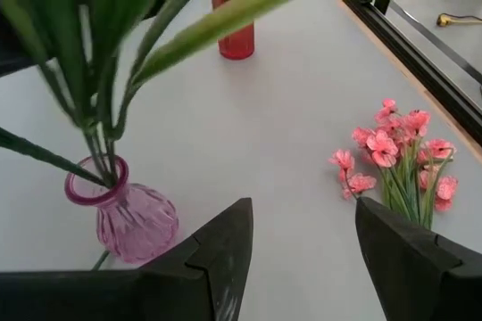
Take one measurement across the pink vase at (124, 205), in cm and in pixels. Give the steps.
Physical size ≈ 4.7 cm
Edges: (96, 233), (144, 186)
Size in the image = √((144 − 96)² + (233 − 186)²) = 67 px
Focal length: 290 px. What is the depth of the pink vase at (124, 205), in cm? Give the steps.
Depth = focal length × physical size ÷ size in the image = 290 × 4.7 ÷ 67 = 20.3 cm
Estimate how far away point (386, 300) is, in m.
0.082
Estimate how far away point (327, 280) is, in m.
0.252
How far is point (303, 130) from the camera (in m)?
0.346
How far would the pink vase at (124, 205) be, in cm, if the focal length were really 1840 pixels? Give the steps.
Depth = focal length × physical size ÷ size in the image = 1840 × 4.7 ÷ 67 = 129.1 cm
